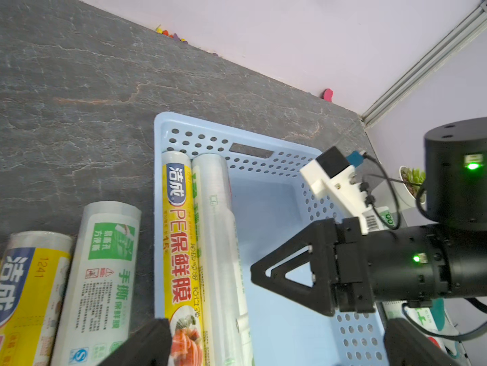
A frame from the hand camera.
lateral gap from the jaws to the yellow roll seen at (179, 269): 92 millimeters to the left.
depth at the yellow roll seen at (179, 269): 227 millimeters.
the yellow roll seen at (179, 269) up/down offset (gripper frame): 71 millimeters down.
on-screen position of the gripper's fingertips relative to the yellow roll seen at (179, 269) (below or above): Below.
